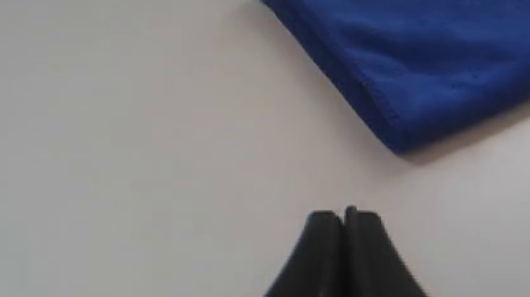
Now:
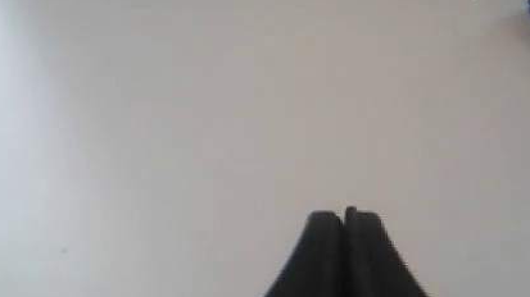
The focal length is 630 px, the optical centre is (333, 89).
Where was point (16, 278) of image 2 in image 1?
out of view
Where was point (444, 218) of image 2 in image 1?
[187, 237]
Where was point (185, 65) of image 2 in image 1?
out of view
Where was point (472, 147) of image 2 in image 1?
[212, 153]
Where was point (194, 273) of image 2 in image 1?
out of view
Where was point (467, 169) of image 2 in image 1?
[208, 178]
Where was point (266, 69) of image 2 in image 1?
out of view
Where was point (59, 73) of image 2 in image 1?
out of view
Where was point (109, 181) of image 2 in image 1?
out of view
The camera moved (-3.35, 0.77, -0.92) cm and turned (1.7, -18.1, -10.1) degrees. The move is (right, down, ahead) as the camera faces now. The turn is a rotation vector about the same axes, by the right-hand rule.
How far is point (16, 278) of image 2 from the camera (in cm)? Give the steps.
Same point in image 1: out of view, so can't triangulate
Depth by eye ≈ 24.4 cm
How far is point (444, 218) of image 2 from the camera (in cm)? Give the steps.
Same point in image 1: (187, 237)
Lens distortion: small
With the camera's turn undone = (187, 237) rotated by (-1.7, 18.1, 10.1) degrees = (363, 242)
Shift in x = 363 − 444 = -81 px
Pixels from centre = 363 − 333 = 30 px
Depth = (focal length × move right − pixels from centre × move ahead) / shift = (630 × (-3.35) − 30 × (-0.92)) / (-81) = (-2110.5 − (-27.6)) / (-81) = -2082.9 / (-81) = 25.7 cm
